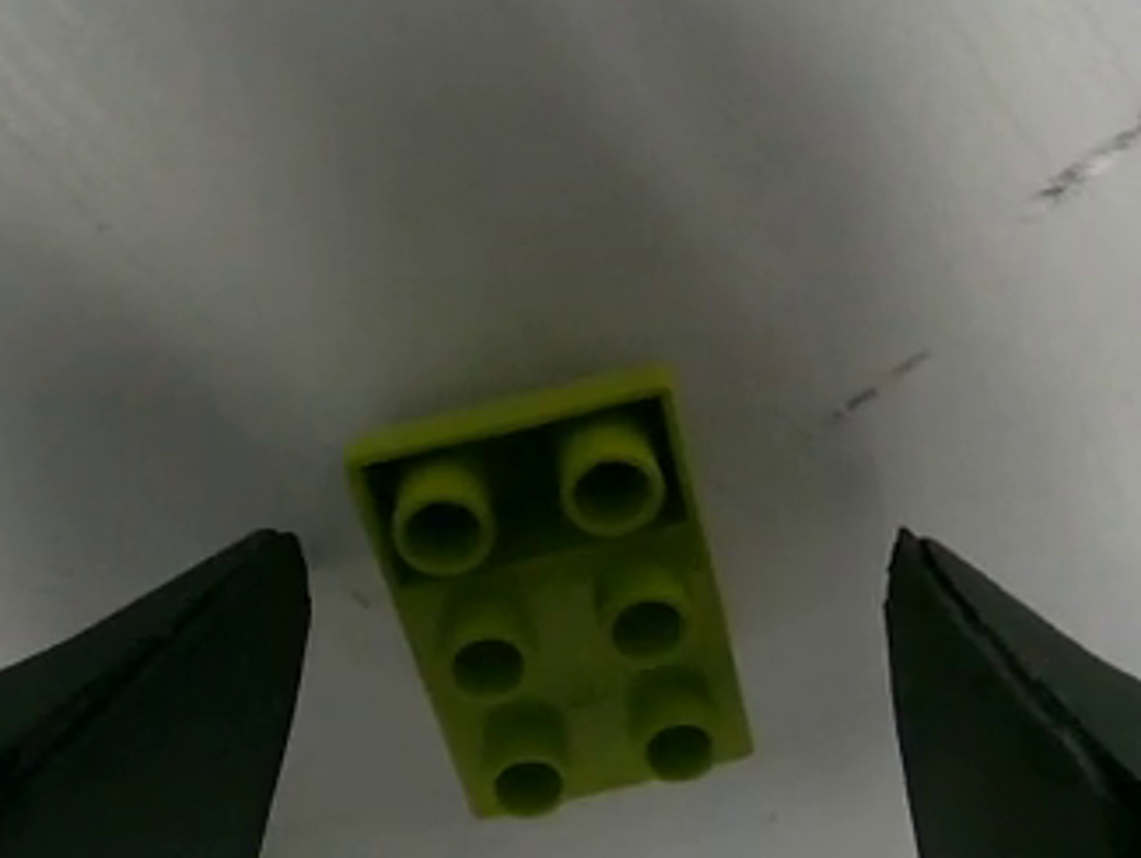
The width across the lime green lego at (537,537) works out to 0.030 m.
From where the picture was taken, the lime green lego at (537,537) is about 0.133 m away.
